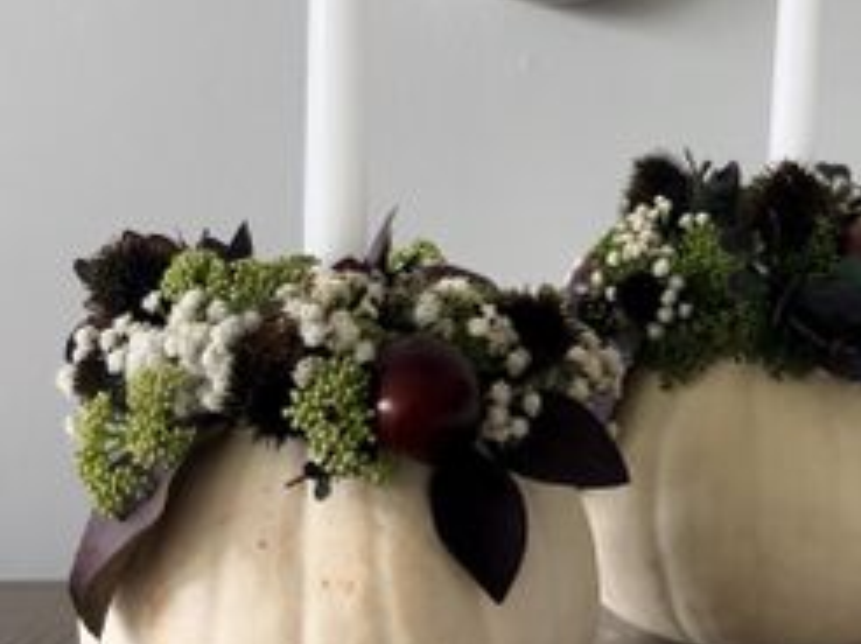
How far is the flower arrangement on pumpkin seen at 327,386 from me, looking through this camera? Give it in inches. 31.5
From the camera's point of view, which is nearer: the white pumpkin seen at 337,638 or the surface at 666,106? white pumpkin seen at 337,638
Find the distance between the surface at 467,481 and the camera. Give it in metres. 0.820
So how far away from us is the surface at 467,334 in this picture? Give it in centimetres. 83.4
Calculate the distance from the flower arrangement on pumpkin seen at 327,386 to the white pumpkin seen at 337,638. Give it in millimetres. 80
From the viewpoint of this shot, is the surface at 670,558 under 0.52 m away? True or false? False.
